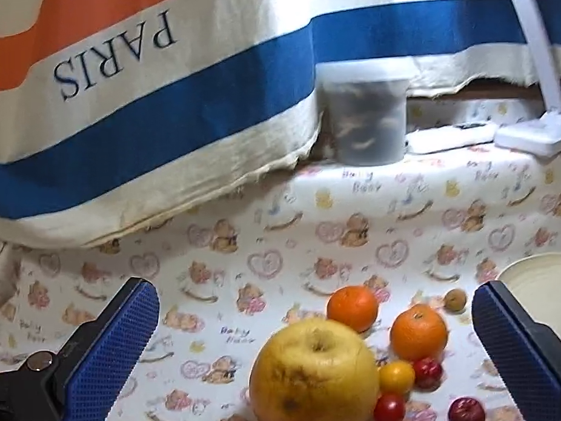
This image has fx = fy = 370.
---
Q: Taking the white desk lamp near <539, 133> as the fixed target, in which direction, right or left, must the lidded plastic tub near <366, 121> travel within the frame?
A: right
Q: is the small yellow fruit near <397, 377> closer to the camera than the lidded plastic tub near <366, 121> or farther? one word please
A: closer
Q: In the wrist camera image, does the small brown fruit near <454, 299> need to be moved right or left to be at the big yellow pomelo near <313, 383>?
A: left
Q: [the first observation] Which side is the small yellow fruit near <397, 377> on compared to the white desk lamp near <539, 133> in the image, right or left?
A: left
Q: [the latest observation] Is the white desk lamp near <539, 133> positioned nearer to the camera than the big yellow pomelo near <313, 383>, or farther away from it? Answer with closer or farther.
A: farther
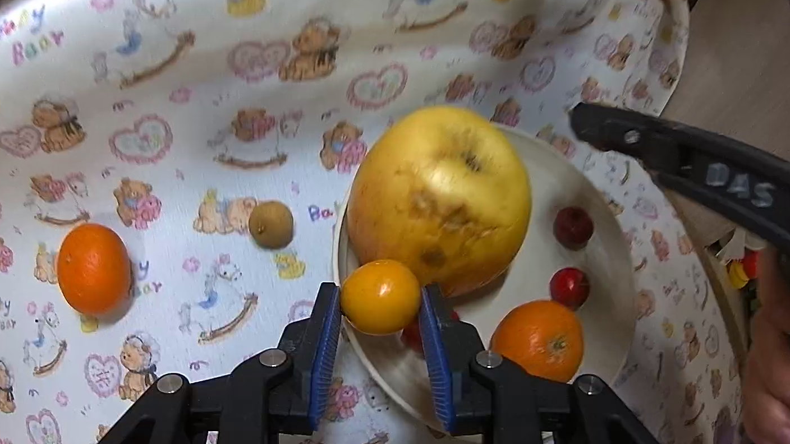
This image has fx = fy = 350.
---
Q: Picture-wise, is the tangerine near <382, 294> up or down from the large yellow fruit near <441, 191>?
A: down
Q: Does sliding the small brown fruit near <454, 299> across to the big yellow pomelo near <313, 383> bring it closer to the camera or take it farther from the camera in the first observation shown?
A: closer
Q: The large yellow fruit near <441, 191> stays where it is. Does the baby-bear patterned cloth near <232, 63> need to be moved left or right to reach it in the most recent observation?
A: right
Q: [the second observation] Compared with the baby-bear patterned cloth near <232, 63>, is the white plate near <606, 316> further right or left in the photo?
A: right
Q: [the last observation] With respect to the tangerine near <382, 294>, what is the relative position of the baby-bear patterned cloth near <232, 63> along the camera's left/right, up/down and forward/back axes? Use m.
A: left: 0.066, then up: 0.091, then forward: 0.027
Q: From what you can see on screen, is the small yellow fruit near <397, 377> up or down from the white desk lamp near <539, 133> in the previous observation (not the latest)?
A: down
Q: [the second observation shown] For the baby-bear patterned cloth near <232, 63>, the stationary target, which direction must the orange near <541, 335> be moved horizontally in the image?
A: left
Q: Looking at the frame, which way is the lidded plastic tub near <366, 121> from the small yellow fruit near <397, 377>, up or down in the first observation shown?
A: up
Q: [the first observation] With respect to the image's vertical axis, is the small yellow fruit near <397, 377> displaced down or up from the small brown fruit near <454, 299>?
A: down
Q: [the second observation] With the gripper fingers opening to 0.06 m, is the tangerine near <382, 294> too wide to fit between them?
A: no
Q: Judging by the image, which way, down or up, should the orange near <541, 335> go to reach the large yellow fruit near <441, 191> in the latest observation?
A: up
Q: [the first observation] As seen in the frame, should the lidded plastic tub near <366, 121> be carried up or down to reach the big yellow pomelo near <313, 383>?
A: down
